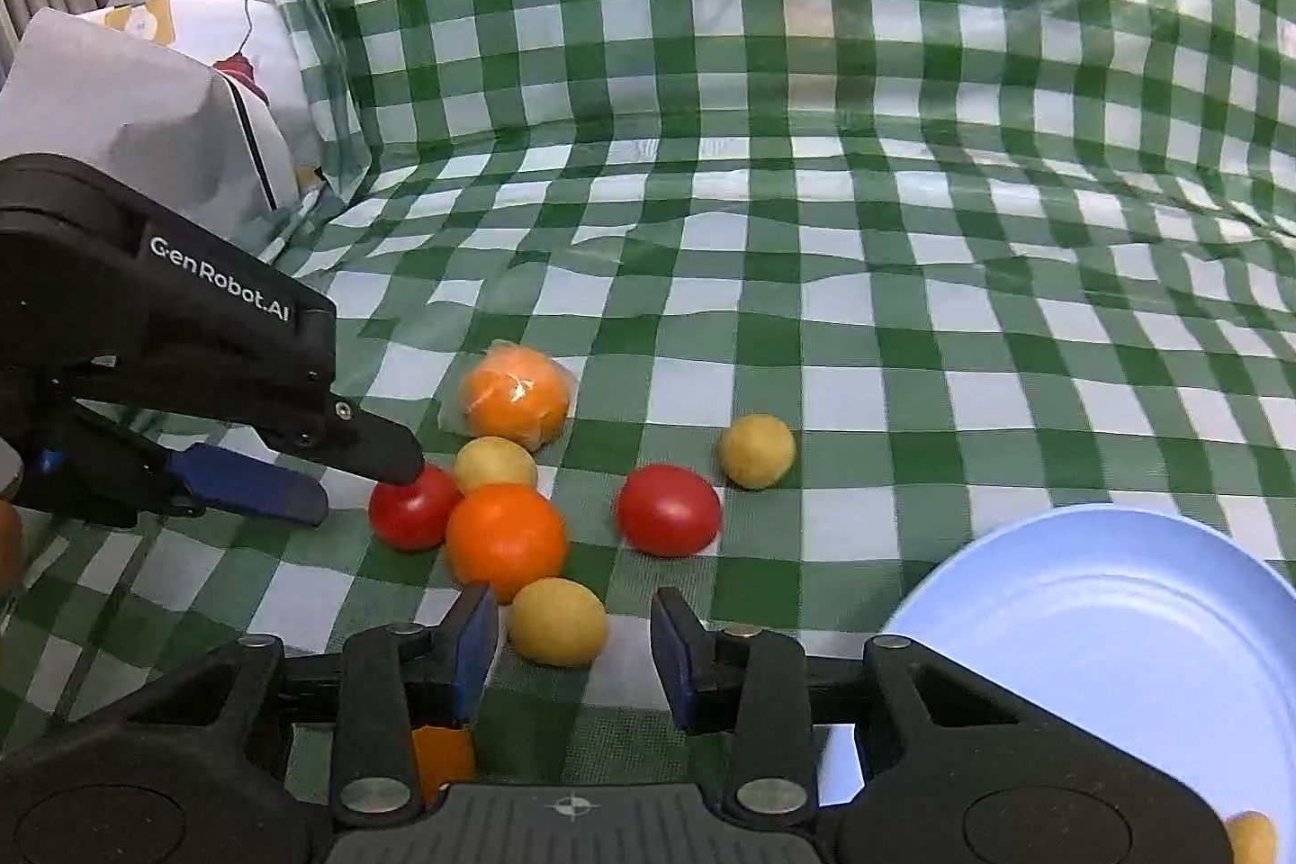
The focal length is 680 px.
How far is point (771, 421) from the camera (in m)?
0.230
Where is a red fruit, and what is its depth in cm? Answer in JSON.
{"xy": [411, 506], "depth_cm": 21.9}
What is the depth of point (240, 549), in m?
0.237
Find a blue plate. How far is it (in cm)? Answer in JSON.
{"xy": [1121, 648], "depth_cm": 14.8}
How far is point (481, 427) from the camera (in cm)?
24.4
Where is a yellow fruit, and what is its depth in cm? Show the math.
Position in the image: (559, 621)
Edges: (510, 613), (608, 633)
Size in pixels = sqrt((608 - 510)^2 + (633 - 613)^2) = 100 px
Physical size ≈ 2.9 cm
Distance = focal length * physical size / size in pixels = 680 * 2.9 / 100 = 19.7 cm
